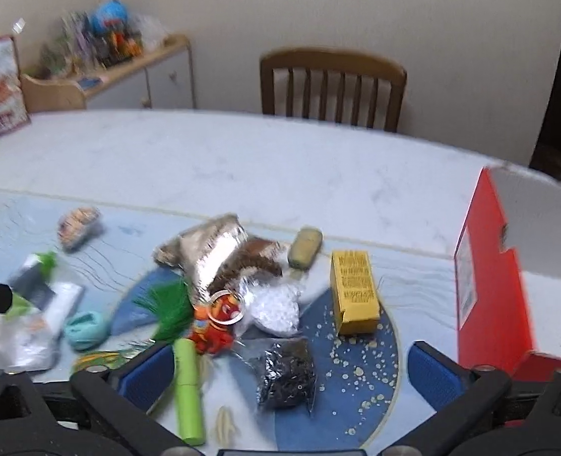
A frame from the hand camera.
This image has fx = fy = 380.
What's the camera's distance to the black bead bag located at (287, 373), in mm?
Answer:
231 mm
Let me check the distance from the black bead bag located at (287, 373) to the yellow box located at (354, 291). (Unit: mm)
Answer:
90 mm
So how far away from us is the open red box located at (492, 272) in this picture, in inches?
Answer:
9.4 in
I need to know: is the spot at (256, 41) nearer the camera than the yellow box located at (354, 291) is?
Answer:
no
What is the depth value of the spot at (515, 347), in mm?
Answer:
168 mm
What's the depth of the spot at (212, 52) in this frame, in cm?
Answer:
122.4 cm
